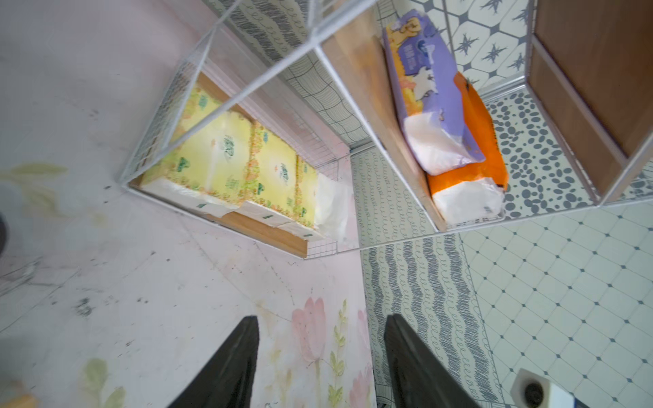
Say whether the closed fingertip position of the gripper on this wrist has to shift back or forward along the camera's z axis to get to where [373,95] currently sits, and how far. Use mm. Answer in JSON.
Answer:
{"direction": "forward", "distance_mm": 57}

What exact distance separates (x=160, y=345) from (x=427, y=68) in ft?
1.16

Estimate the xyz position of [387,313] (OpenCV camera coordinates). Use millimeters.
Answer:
(189, 312, 665)

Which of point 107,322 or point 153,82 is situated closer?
point 107,322

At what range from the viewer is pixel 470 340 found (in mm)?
541

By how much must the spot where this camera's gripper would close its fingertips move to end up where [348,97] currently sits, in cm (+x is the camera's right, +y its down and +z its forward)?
(1.6, -10.9, 4.6)

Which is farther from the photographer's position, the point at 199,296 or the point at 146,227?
the point at 199,296

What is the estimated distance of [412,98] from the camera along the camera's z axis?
0.644 ft

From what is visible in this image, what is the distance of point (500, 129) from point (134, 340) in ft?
2.75

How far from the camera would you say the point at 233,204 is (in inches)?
10.73

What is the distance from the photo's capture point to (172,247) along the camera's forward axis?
26.0cm

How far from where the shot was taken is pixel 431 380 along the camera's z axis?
0.203 feet

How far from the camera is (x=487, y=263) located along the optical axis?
1.839ft

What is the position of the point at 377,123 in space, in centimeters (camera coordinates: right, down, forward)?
(3.8, -5.0, 16.1)

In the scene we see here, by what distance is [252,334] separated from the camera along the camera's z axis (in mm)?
87

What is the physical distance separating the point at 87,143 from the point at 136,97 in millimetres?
77

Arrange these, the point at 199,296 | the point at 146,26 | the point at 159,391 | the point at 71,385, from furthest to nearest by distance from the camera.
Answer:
the point at 146,26
the point at 199,296
the point at 159,391
the point at 71,385

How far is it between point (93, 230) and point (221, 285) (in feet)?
0.47

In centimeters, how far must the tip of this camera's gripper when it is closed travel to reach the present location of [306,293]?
36.0

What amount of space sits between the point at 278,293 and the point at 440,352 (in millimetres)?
466

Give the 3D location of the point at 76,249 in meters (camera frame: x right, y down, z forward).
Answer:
(-0.211, 0.041, 0.196)

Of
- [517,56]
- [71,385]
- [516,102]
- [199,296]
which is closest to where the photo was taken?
[71,385]

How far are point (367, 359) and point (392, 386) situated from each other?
1.867 ft

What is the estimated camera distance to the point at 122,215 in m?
0.23

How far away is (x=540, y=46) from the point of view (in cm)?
27.1

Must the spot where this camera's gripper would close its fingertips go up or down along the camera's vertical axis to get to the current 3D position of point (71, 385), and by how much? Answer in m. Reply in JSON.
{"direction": "down", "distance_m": 0.085}
